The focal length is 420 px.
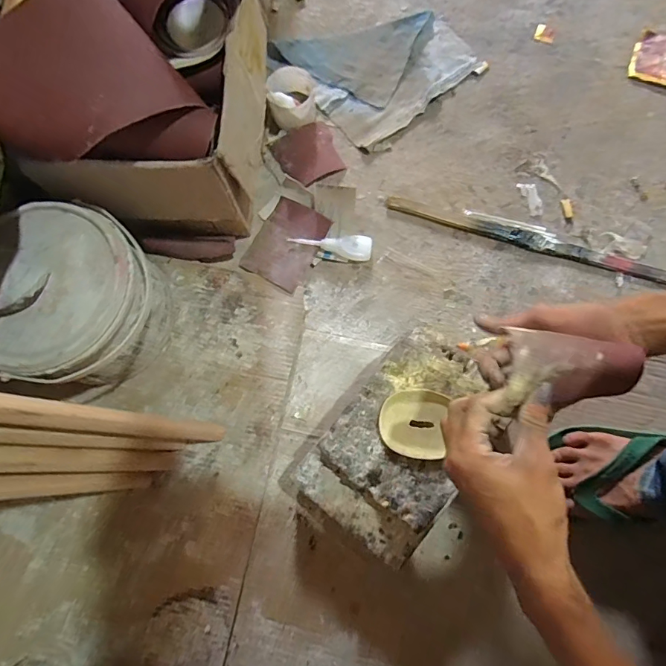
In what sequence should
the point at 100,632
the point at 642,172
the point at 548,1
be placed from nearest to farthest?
the point at 100,632, the point at 642,172, the point at 548,1

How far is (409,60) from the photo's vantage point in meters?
0.623

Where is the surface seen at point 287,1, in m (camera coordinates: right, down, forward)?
(-0.071, -0.526, 0.660)

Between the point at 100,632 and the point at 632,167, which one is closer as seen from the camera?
the point at 100,632

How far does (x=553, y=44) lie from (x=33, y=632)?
1019 millimetres

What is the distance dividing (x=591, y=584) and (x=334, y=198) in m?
0.547

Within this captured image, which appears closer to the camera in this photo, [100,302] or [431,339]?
[100,302]

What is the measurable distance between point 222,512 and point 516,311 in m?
0.441

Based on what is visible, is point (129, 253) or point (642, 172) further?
point (642, 172)

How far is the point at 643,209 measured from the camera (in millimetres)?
566

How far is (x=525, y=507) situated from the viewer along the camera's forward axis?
0.272 meters

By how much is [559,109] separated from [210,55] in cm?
48.5

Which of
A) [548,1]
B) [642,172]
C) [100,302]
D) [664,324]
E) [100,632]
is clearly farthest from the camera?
[548,1]

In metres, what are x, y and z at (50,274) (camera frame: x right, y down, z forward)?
(-0.277, -0.058, 0.417)

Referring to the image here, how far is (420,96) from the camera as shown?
2.019 ft

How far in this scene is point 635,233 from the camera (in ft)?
1.829

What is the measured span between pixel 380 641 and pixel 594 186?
25.03 inches

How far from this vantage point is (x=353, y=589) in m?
0.481

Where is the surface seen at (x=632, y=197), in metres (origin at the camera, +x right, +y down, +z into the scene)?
(0.413, -0.188, 0.571)

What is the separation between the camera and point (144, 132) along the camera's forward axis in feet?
1.348

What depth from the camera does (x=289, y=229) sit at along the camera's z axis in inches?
22.39

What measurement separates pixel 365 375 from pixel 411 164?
30.9cm

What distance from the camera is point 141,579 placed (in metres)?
0.481
